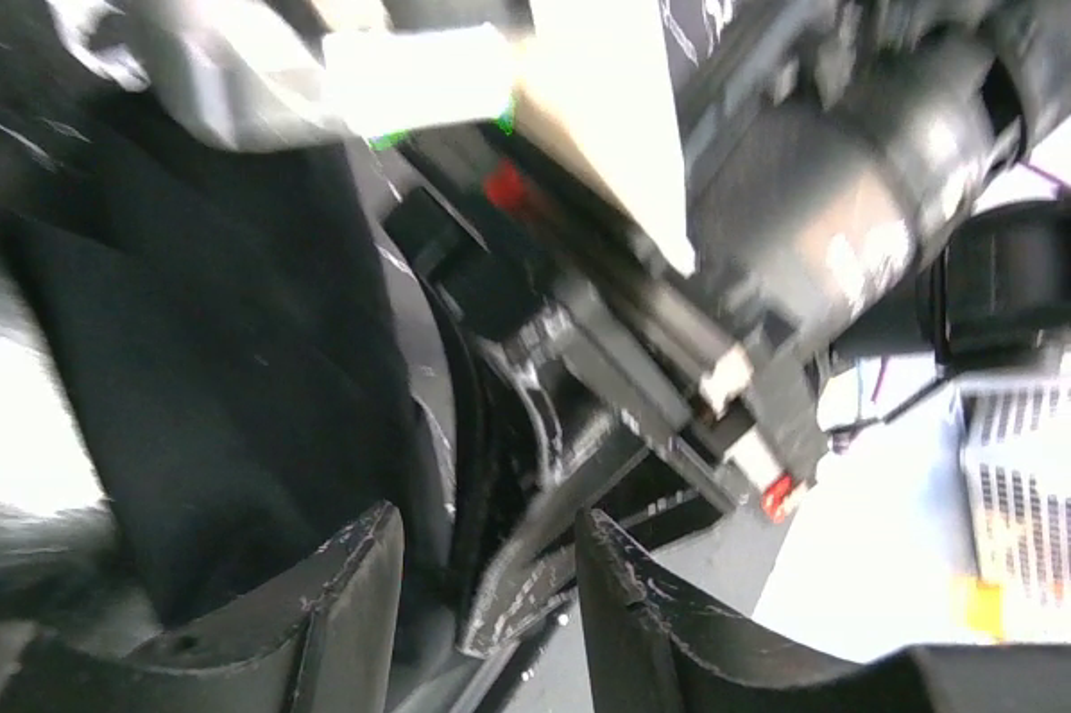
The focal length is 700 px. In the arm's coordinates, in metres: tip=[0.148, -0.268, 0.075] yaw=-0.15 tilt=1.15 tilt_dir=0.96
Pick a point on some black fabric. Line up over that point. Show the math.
Black fabric: at (205, 285)
Where the gripper would land: (491, 527)
Offset right in the image ≈ -0.037 m
Offset up in the image ≈ 0.058 m
Image right, in the arm's axes = (cos(yaw), sin(yaw)) = (cos(-0.15), sin(-0.15)) = (0.989, -0.149)
Image up, in the arm's axes = (-sin(yaw), cos(yaw)) = (0.149, 0.989)
Move = offset right × image right + offset up × image up = -0.037 × (0.989, -0.149) + 0.058 × (0.149, 0.989) = (-0.028, 0.063) m
Goal = tip + move = (0.148, -0.268) + (-0.028, 0.063) = (0.120, -0.205) m
Distance to move = √((-0.028)² + 0.063²) = 0.069 m
Already lined up (within 0.02 m)? 0.069 ≥ 0.02, so no
